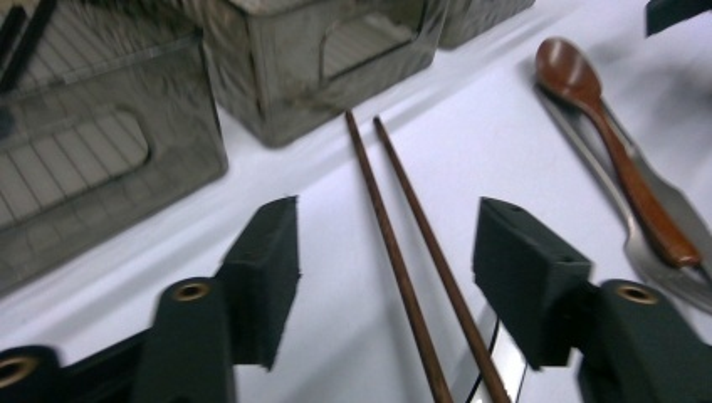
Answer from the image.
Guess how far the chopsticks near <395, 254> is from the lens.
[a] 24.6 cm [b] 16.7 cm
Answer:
[b] 16.7 cm
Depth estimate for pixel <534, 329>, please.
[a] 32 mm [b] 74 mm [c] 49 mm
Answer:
[b] 74 mm
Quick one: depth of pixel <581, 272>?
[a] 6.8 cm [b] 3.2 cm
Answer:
[a] 6.8 cm
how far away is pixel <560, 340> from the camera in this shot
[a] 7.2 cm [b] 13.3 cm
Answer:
[a] 7.2 cm
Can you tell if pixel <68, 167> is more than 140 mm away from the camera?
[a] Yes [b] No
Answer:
[a] Yes
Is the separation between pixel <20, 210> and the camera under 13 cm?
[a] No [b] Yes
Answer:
[a] No
